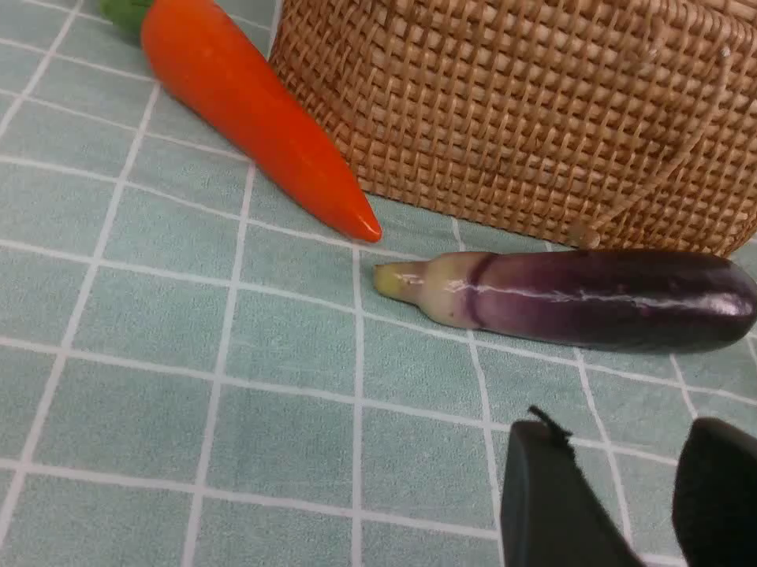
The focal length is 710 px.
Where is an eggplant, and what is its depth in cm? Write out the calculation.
Pixel: (632, 300)
Edge pixels: (567, 250), (567, 345)
Apparent size = 345 − 250 = 95 px
Physical size ≈ 3.9 cm
Depth = focal length × physical size / apparent size = 710 × 3.9 / 95 = 29.1 cm
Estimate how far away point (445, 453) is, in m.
0.253
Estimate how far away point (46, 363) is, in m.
0.226
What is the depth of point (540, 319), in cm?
28.1
